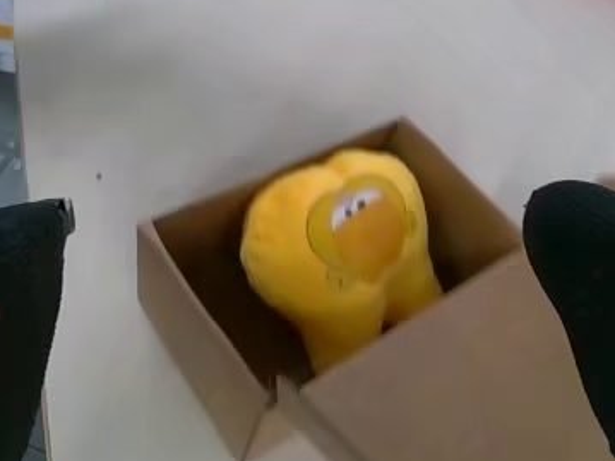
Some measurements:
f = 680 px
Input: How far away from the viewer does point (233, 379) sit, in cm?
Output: It's 24 centimetres away.
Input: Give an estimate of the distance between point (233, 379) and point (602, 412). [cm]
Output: I get 17 centimetres.
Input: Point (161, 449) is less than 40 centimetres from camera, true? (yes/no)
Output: Yes
